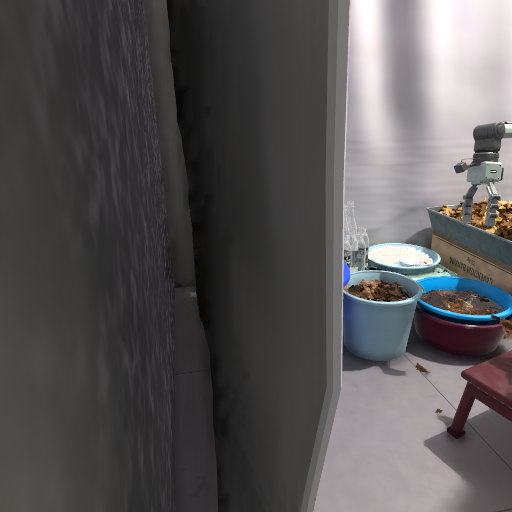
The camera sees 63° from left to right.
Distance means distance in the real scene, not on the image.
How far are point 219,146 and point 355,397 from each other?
1.049 m

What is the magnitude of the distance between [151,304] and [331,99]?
69.4 cm

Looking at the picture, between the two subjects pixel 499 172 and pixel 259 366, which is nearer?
pixel 259 366

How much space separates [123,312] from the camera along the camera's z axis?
0.451 m

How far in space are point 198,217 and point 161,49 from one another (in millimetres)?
1173

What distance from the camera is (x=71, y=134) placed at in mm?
300

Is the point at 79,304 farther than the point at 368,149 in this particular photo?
No

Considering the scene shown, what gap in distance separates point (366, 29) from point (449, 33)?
32.9 cm

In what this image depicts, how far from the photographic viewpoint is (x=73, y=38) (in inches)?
13.14

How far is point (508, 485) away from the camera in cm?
87.4

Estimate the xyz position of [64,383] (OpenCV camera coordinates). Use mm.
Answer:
(-108, 72, 234)

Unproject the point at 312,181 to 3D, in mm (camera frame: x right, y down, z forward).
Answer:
(19, -25, 139)

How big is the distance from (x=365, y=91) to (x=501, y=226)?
720 mm

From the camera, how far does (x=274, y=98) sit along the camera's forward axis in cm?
15.8

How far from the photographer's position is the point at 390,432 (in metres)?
1.024

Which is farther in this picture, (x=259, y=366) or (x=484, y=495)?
(x=484, y=495)

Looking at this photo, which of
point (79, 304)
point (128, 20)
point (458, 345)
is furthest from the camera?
point (458, 345)

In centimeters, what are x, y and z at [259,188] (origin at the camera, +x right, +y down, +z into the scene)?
(0.2, -3.1, 19.1)

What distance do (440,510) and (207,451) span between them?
50.9 cm

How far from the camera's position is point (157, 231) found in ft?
3.590

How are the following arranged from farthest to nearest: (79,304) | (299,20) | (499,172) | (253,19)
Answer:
(499,172) > (79,304) > (253,19) > (299,20)

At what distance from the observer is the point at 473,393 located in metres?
0.947

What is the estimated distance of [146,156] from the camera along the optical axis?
0.960m
